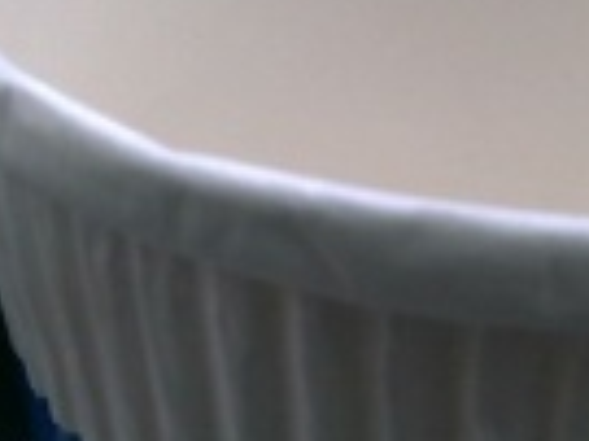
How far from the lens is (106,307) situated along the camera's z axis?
0.053 meters

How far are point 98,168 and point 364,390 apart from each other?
17mm

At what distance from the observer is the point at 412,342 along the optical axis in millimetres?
45

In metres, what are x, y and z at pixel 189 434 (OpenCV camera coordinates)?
(-0.006, 0.012, 0.055)

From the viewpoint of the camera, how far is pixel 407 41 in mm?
113

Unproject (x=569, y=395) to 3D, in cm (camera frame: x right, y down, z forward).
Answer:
(1.3, 0.8, 4.6)

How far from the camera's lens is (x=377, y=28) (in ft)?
0.366

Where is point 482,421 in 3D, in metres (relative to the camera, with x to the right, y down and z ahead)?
(0.009, 0.010, 0.048)

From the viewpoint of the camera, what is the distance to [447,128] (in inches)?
4.47

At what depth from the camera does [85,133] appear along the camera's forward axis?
0.157 ft

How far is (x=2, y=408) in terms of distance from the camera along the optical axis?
0.084 metres

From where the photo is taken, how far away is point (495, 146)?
11.3 cm

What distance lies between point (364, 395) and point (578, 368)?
1.0 cm

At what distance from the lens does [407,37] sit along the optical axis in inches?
4.44
